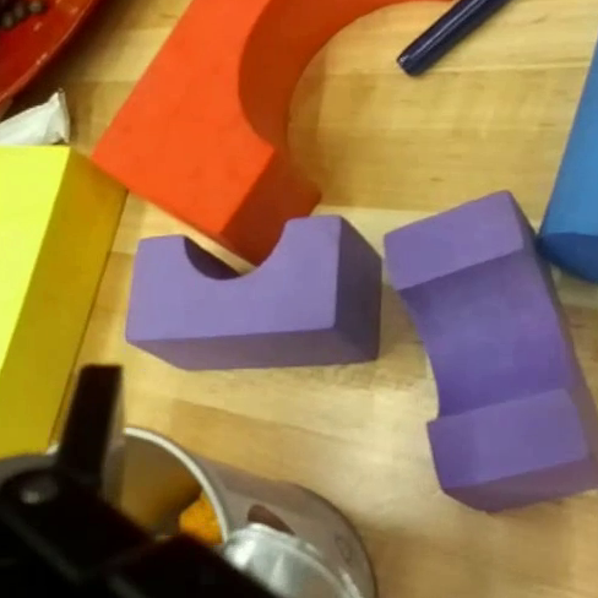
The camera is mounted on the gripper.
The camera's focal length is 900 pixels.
The longest visible dimension of the notched purple block seen at (517, 442) is 0.08 m.
From the image, the width of the notched purple block seen at (517, 442) is estimated at 0.04 m.
